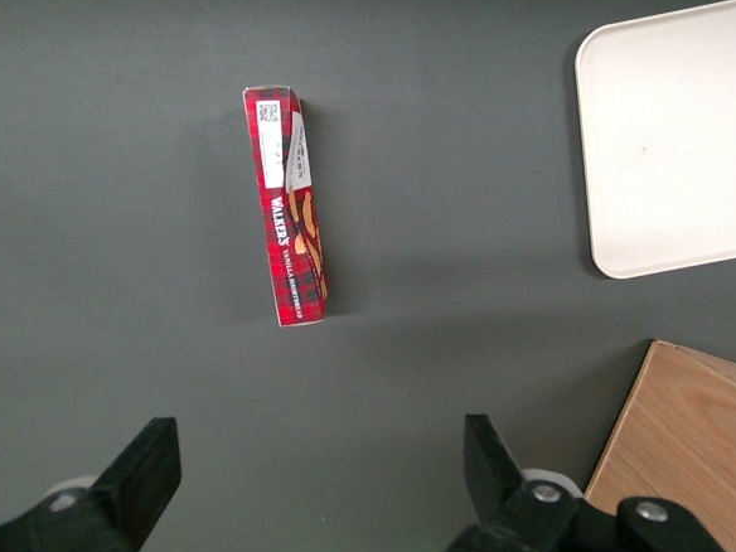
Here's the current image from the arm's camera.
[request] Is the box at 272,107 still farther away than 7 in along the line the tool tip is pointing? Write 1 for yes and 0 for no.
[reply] 1
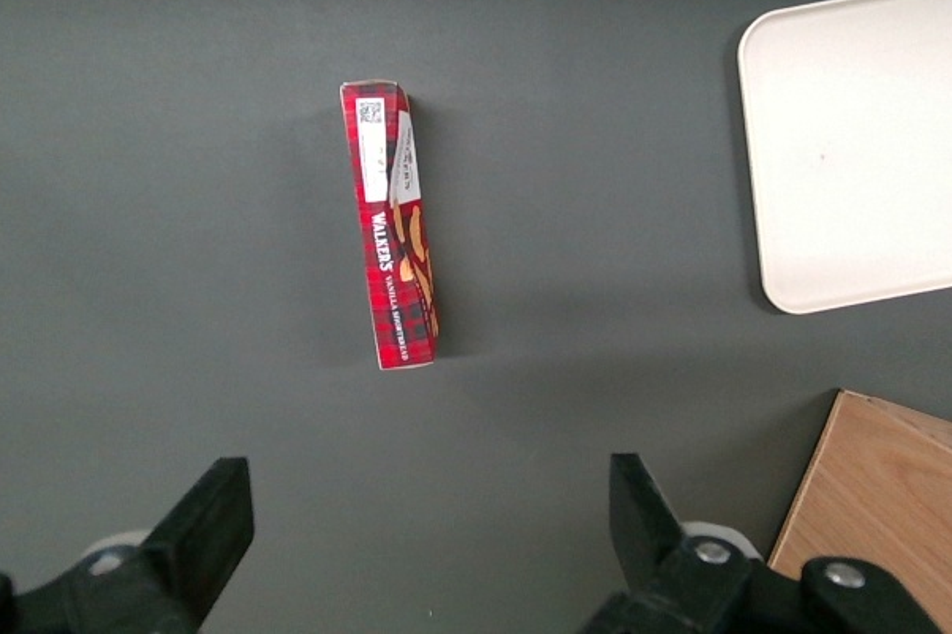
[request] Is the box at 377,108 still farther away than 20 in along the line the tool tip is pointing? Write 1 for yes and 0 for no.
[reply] 0
